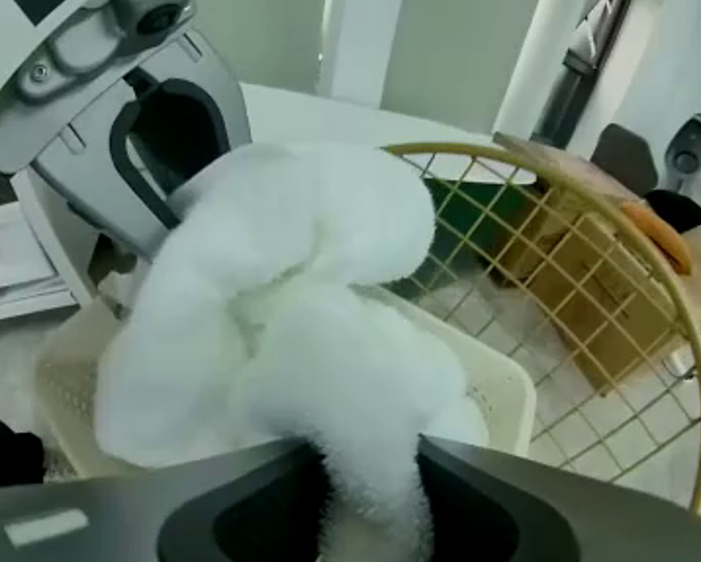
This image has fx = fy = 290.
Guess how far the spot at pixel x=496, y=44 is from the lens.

109.2 cm or so.

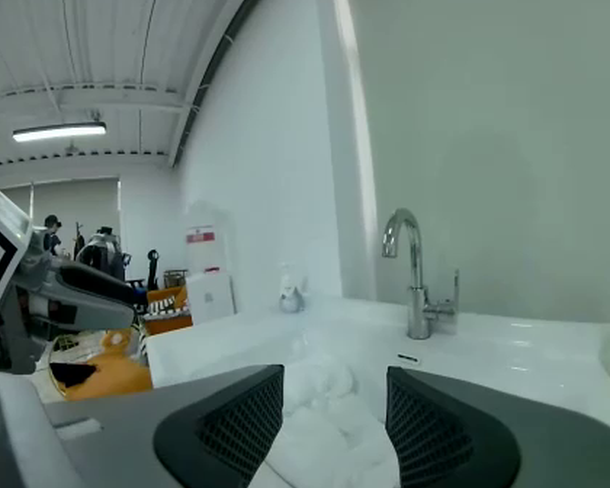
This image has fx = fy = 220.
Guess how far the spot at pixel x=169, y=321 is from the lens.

150.5 cm or so.

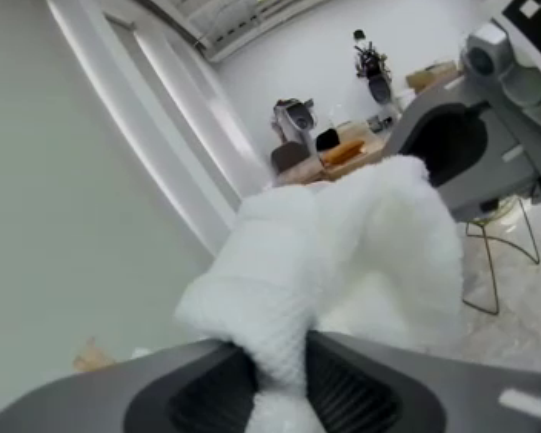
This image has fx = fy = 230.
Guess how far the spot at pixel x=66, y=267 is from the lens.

48.7 cm or so.

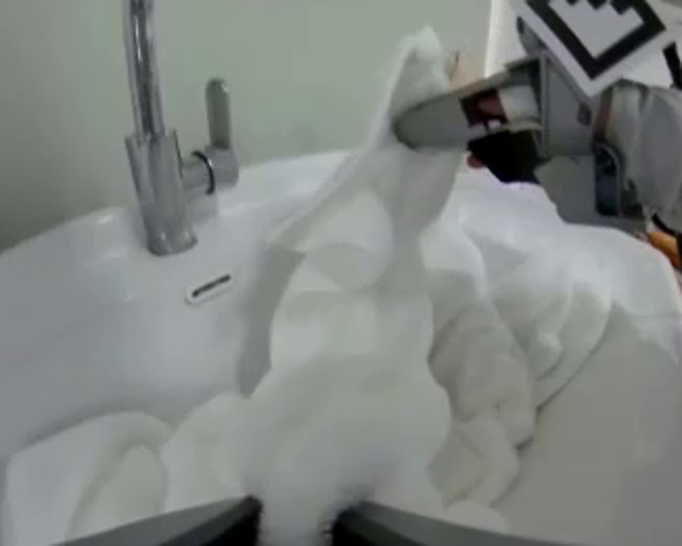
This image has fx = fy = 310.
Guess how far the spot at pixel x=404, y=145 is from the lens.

21.7 cm or so.

